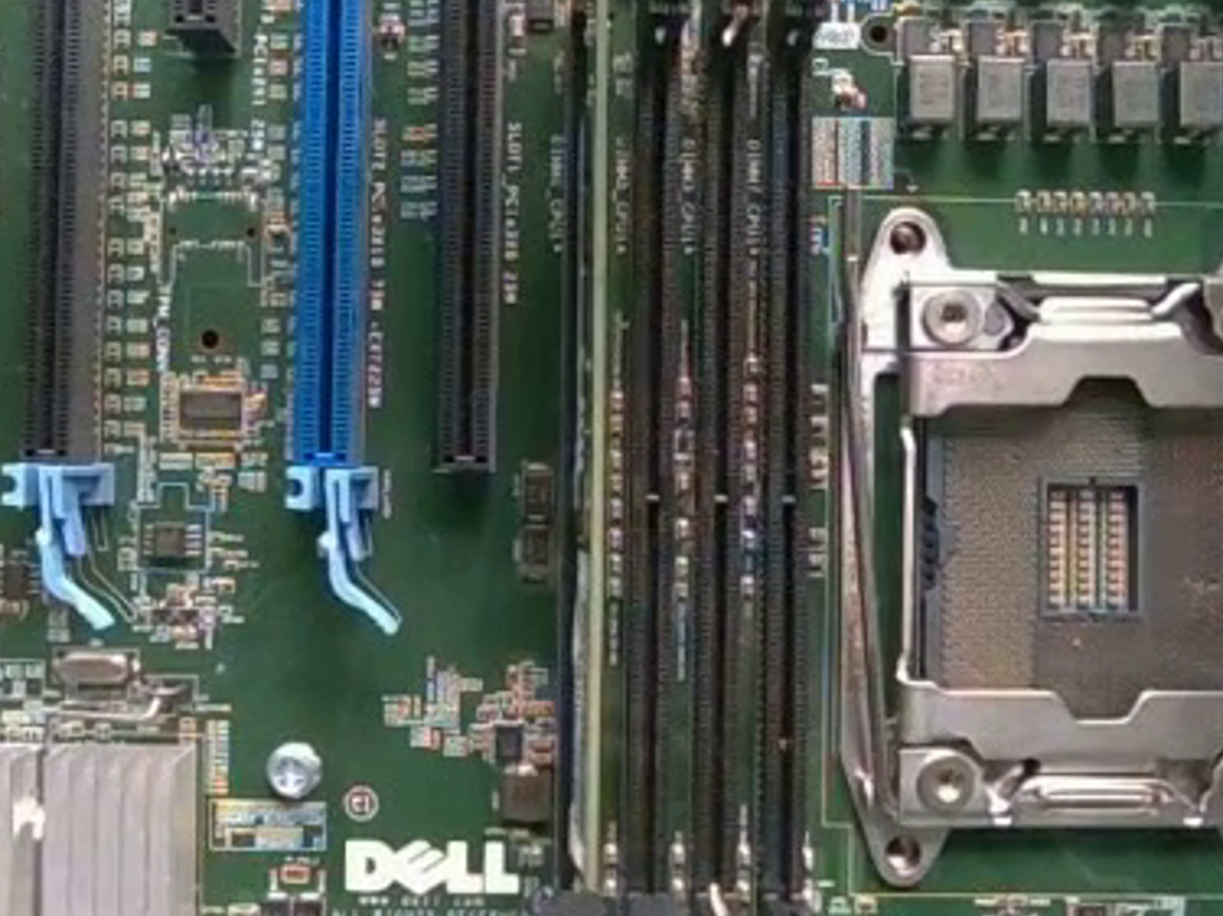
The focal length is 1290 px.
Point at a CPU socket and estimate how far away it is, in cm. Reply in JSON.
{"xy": [1087, 506], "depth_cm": 19.6}
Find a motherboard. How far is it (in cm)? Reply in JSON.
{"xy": [441, 308], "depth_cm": 19.6}
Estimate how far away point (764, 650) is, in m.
0.20
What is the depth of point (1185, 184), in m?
0.20
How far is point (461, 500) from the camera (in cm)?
19.8
